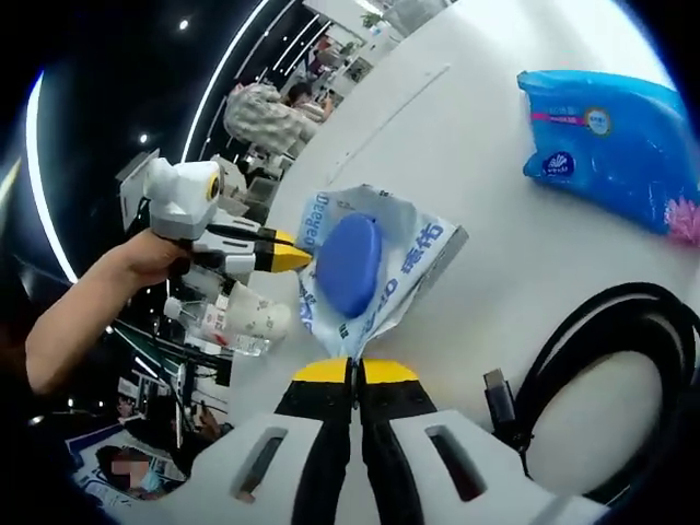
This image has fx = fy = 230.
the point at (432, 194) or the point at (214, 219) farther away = point at (214, 219)
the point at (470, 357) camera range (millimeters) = 102
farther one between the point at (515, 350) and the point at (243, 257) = point at (243, 257)
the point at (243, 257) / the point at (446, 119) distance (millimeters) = 244
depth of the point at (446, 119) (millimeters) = 194
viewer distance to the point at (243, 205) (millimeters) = 3170
